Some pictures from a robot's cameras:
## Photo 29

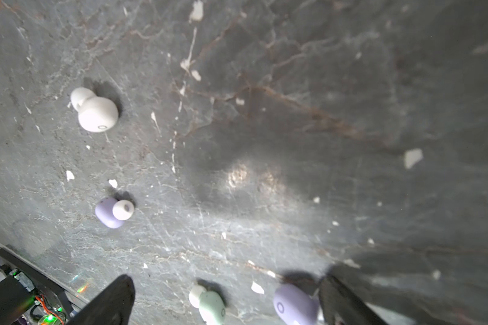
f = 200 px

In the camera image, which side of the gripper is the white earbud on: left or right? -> Left
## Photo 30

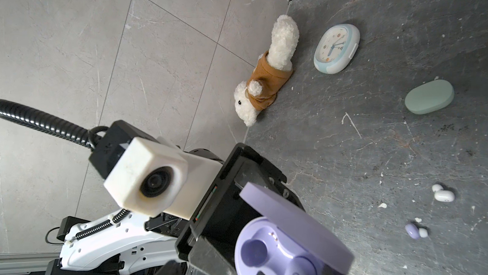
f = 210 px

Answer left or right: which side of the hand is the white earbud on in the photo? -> Right
